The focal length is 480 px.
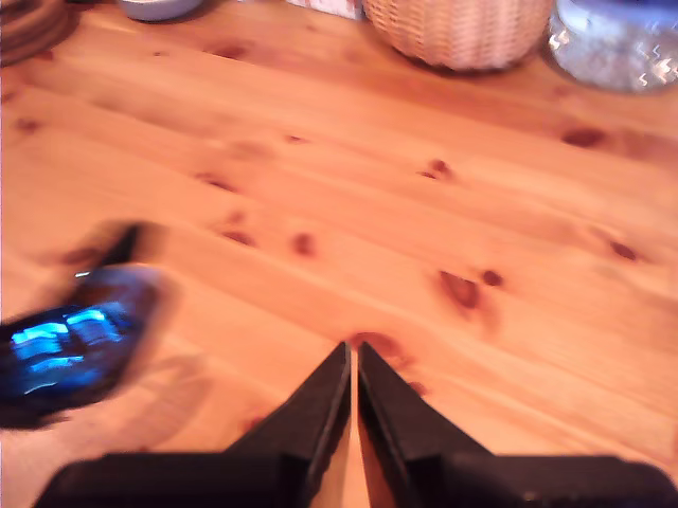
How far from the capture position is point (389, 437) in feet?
0.274

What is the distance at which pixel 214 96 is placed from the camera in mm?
548

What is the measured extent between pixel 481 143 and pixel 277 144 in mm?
203

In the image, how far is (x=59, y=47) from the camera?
0.649 meters

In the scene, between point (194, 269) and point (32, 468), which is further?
point (194, 269)

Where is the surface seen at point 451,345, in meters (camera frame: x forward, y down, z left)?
(0.333, 0.062, -0.073)

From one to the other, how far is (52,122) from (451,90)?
443 mm

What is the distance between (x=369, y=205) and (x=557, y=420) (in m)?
0.222

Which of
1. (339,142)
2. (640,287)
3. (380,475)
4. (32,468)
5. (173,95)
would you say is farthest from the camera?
(173,95)

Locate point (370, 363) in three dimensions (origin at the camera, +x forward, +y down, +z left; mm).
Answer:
(116, 26, -6)

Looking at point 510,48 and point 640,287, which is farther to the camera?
point 510,48

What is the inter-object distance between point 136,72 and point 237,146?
213 millimetres

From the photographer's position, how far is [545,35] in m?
0.574

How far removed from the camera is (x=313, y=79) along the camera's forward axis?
557 mm

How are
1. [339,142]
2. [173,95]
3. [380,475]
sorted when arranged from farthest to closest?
[173,95], [339,142], [380,475]

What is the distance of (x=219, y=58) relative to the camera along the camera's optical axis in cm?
60.2

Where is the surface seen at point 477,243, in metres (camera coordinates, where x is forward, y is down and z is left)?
(0.389, -0.010, -0.106)

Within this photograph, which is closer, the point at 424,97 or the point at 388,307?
the point at 388,307

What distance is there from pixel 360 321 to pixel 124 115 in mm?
376

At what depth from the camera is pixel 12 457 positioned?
0.301 m

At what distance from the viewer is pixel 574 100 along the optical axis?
1.637 feet

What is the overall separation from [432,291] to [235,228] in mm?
178

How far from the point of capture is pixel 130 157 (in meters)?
0.488
